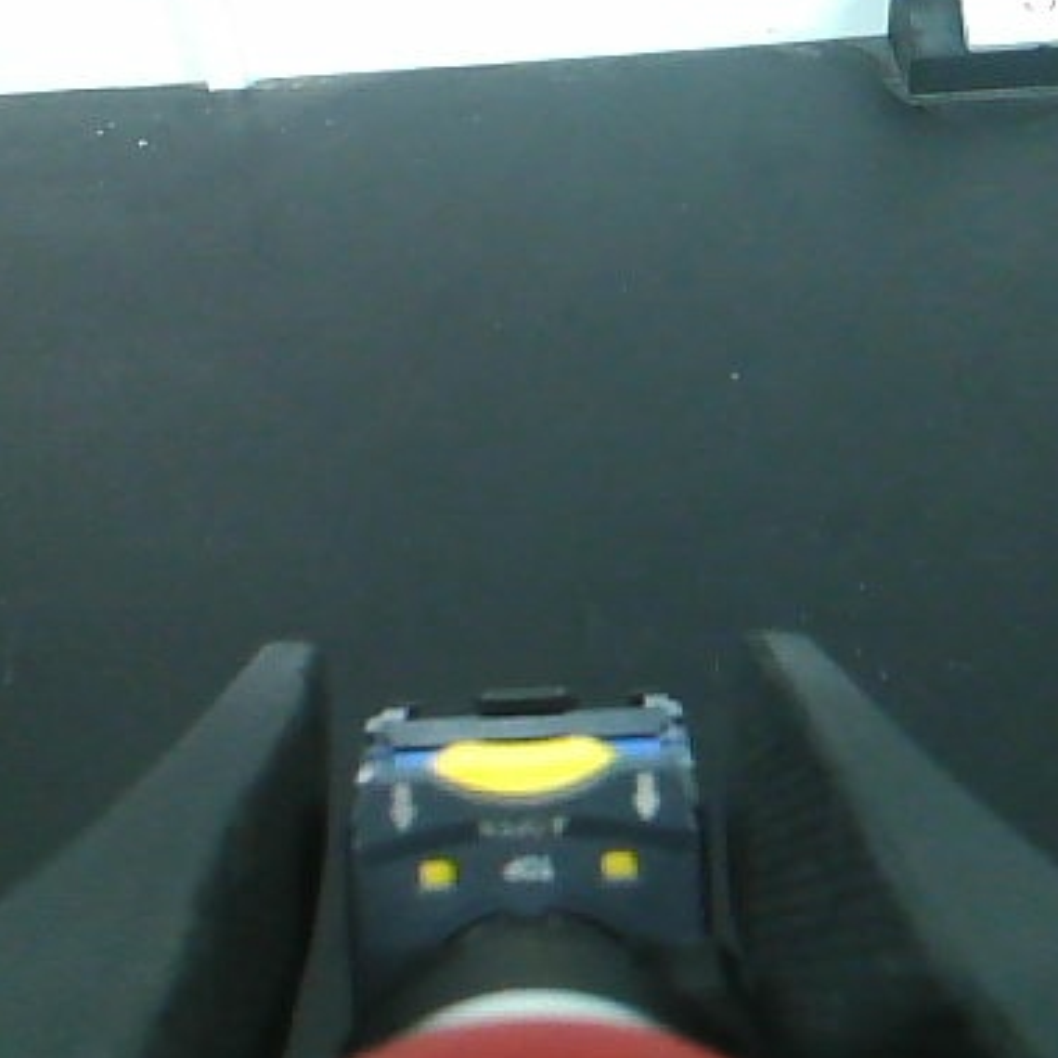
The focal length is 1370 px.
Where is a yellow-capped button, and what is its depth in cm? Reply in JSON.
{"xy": [549, 767], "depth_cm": 10.7}
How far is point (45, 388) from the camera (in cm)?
65.7
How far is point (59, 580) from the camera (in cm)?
55.1
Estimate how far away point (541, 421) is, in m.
0.601
